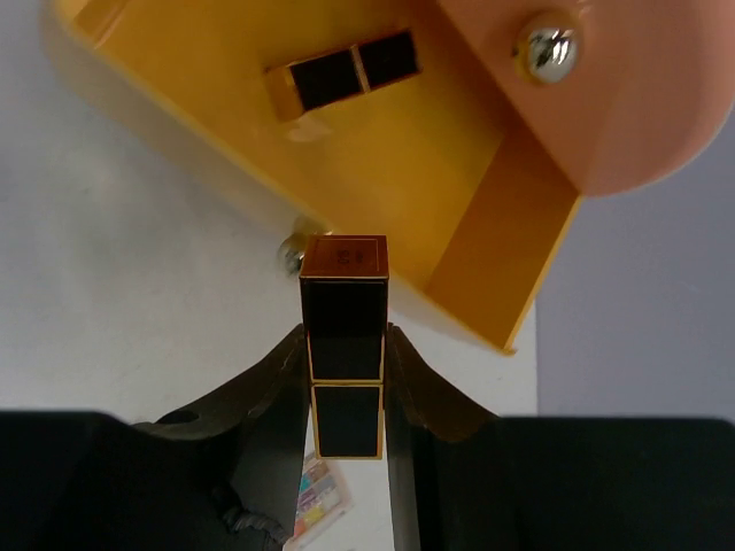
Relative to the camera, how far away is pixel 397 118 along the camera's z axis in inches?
9.86

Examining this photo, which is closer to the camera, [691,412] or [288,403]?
[288,403]

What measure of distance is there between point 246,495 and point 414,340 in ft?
1.227

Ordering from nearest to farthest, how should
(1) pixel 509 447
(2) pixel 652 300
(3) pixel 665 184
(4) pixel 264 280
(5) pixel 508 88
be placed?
(1) pixel 509 447
(5) pixel 508 88
(4) pixel 264 280
(3) pixel 665 184
(2) pixel 652 300

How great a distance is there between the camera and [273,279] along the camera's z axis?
0.335 m

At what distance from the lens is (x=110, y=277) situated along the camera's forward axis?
10.75 inches

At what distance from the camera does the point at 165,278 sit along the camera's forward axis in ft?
0.957

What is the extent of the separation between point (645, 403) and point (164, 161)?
0.489 meters

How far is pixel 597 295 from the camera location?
462 millimetres

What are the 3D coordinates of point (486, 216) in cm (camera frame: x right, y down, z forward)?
(7.2, -4.0, 27.2)

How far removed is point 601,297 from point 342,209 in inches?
13.32

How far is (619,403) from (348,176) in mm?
413

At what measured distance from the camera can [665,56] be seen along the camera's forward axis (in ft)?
0.464

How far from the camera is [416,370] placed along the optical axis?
0.100 meters

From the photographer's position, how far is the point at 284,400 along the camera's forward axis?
0.088 metres

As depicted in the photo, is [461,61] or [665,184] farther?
[665,184]

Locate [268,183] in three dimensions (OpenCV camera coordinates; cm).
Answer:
(-3.0, -3.0, 13.7)

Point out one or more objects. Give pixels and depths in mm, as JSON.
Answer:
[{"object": "chrome knob", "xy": [546, 49], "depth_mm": 149}, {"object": "black-and-gold case", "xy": [345, 355], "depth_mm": 126}]
